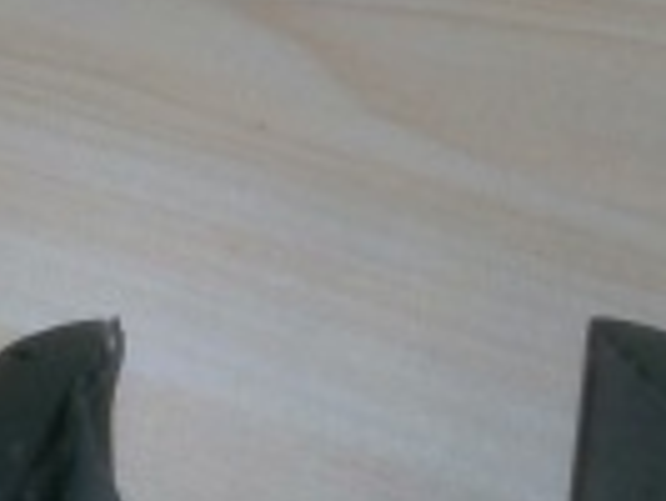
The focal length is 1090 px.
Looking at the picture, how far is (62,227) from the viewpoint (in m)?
0.17

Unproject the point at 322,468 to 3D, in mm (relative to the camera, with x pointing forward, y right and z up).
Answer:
(143, -2, -29)

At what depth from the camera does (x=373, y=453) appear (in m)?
0.14

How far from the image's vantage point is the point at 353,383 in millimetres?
148

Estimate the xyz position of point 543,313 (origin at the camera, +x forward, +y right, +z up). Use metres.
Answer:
(0.149, 0.028, -0.009)

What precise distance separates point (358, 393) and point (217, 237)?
0.113 feet

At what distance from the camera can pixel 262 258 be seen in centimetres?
16.1

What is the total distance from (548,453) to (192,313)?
5.4cm

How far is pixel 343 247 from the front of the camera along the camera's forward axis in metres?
0.16

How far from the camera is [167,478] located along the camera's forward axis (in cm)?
14.6

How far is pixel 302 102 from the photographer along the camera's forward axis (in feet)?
0.57

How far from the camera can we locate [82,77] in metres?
0.19

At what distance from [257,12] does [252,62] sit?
0.01 meters

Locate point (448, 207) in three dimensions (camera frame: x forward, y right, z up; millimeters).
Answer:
(160, 16, 6)

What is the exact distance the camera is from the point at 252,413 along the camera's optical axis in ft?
0.49

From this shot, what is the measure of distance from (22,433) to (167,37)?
12.1 centimetres
